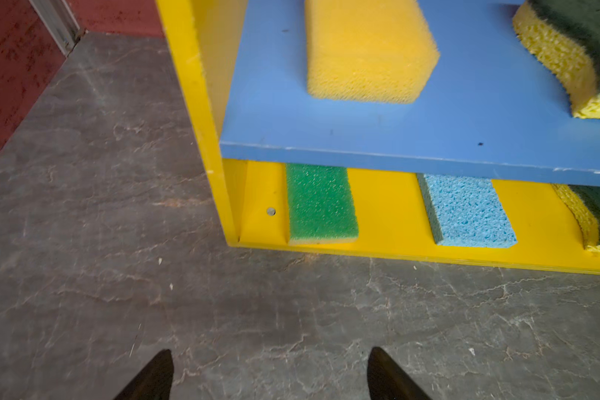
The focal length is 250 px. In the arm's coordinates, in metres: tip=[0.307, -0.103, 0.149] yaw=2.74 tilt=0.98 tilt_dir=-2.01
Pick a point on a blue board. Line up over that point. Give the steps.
Blue board: at (489, 123)
Going straight down, the gripper lands at: (263, 365)
Gap right in the image ≈ 0.134 m
Gap up in the image ≈ 0.118 m
Image right, in the arm's axes = (cos(yaw), sin(yaw)) = (cos(2.74), sin(2.74)) = (-0.920, 0.391)
Image up, in the arm's axes = (-sin(yaw), cos(yaw)) = (-0.391, -0.920)
Move = gap right × image right + gap up × image up = 0.134 × (-0.920, 0.391) + 0.118 × (-0.391, -0.920) = (-0.169, -0.056) m
New position = tip + move = (0.307, -0.103) + (-0.169, -0.056) = (0.138, -0.159) m
Length of the move = √((-0.169)² + (-0.056)²) = 0.178 m
Lined up before the move (within 0.02 m)? 0.178 ≥ 0.02, so no
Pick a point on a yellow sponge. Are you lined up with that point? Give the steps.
Yellow sponge: at (373, 54)
Going straight down, the gripper lands at: (263, 365)
Gap right in the image ≈ 0.055 m
Gap up in the image ≈ 0.135 m
Image right, in the arm's axes = (cos(yaw), sin(yaw)) = (cos(2.74), sin(2.74)) = (-0.920, 0.391)
Image up, in the arm's axes = (-sin(yaw), cos(yaw)) = (-0.391, -0.920)
Move = gap right × image right + gap up × image up = 0.055 × (-0.920, 0.391) + 0.135 × (-0.391, -0.920) = (-0.103, -0.103) m
New position = tip + move = (0.307, -0.103) + (-0.103, -0.103) = (0.204, -0.206) m
Length of the move = √((-0.103)² + (-0.103)²) = 0.146 m
Lined up (within 0.02 m)? 0.146 ≥ 0.02, so no
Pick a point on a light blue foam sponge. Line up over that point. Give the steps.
Light blue foam sponge: at (469, 221)
Going straight down, the gripper lands at: (263, 365)
Gap right in the image ≈ 0.210 m
Gap up in the image ≈ 0.119 m
Image right, in the arm's axes = (cos(yaw), sin(yaw)) = (cos(2.74), sin(2.74)) = (-0.920, 0.391)
Image up, in the arm's axes = (-sin(yaw), cos(yaw)) = (-0.391, -0.920)
Move = gap right × image right + gap up × image up = 0.210 × (-0.920, 0.391) + 0.119 × (-0.391, -0.920) = (-0.240, -0.027) m
New position = tip + move = (0.307, -0.103) + (-0.240, -0.027) = (0.067, -0.130) m
Length of the move = √((-0.240)² + (-0.027)²) = 0.242 m
Lined up before the move (within 0.02 m)? 0.242 ≥ 0.02, so no
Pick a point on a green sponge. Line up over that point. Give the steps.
Green sponge: at (323, 218)
Going straight down, the gripper lands at: (263, 365)
Gap right in the image ≈ 0.058 m
Gap up in the image ≈ 0.118 m
Image right, in the arm's axes = (cos(yaw), sin(yaw)) = (cos(2.74), sin(2.74)) = (-0.920, 0.391)
Image up, in the arm's axes = (-sin(yaw), cos(yaw)) = (-0.391, -0.920)
Move = gap right × image right + gap up × image up = 0.058 × (-0.920, 0.391) + 0.118 × (-0.391, -0.920) = (-0.099, -0.086) m
New position = tip + move = (0.307, -0.103) + (-0.099, -0.086) = (0.208, -0.189) m
Length of the move = √((-0.099)² + (-0.086)²) = 0.131 m
Lined up before the move (within 0.02 m)? 0.131 ≥ 0.02, so no
